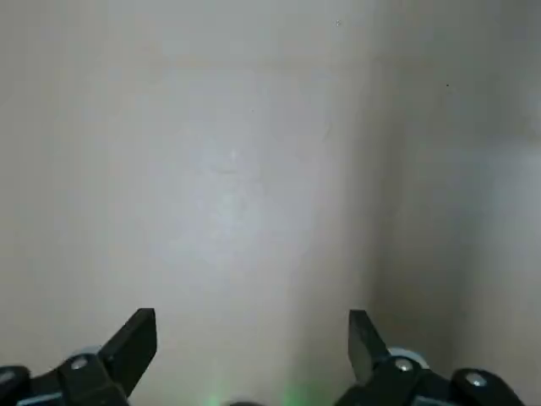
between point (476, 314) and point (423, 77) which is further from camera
point (476, 314)
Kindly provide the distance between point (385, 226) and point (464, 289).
approximately 18.6 cm
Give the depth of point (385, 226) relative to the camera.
approximately 56.0 cm
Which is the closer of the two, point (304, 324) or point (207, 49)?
point (207, 49)
